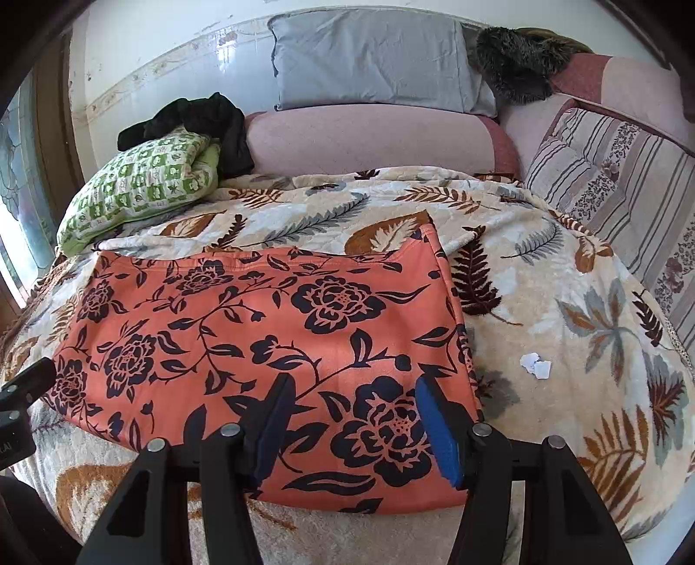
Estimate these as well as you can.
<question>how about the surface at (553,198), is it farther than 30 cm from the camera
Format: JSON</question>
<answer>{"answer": true}</answer>
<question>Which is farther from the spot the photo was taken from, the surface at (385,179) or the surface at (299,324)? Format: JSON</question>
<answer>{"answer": "surface at (385,179)"}</answer>
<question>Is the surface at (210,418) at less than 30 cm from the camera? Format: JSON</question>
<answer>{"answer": true}</answer>
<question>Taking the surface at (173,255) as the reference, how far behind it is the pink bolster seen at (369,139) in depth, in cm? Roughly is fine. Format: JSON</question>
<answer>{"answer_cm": 17}</answer>
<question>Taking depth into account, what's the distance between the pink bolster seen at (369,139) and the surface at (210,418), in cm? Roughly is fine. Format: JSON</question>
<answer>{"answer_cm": 62}</answer>
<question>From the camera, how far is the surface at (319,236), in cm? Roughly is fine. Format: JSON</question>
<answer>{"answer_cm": 38}</answer>
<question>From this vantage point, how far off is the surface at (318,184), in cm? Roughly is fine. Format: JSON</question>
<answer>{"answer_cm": 56}</answer>
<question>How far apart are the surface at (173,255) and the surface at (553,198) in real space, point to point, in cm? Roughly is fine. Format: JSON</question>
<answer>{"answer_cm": 78}</answer>
